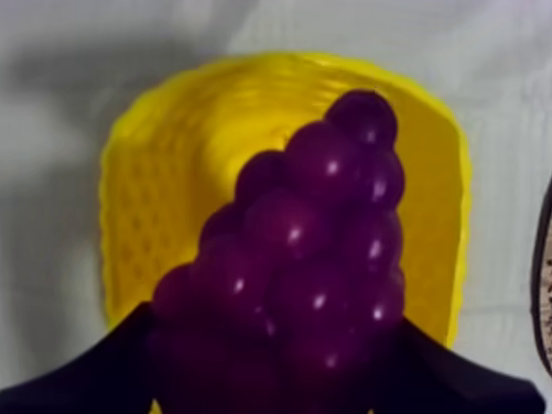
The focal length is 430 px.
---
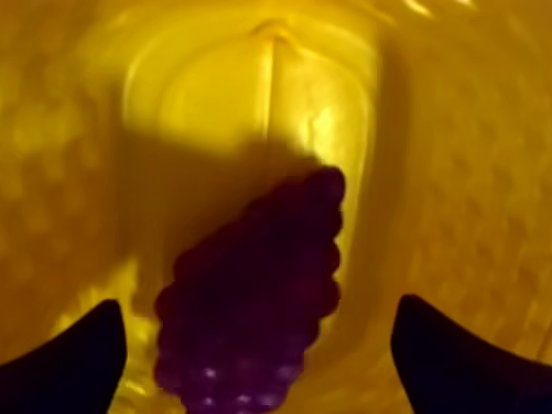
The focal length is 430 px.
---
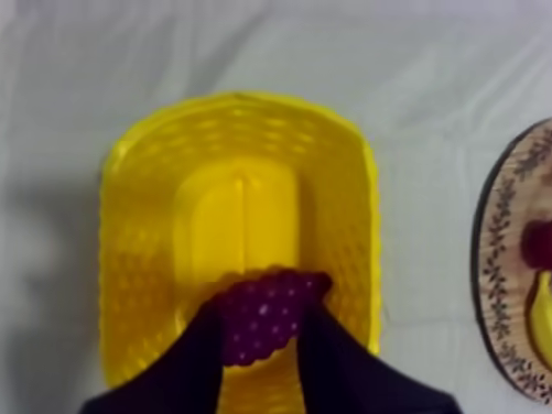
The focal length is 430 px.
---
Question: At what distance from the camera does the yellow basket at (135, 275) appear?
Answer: Around 310 mm

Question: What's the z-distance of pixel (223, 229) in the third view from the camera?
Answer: Around 378 mm

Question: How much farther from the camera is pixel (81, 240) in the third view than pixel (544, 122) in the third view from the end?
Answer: 73 mm

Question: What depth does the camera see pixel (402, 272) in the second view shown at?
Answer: Around 183 mm

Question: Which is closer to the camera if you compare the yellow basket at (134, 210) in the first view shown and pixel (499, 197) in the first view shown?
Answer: The yellow basket at (134, 210) in the first view shown

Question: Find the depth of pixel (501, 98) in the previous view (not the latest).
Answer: Around 123 mm

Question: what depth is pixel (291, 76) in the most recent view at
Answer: Around 405 mm

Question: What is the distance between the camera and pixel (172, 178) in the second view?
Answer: Around 172 mm

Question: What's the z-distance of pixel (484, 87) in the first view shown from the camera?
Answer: Around 304 mm

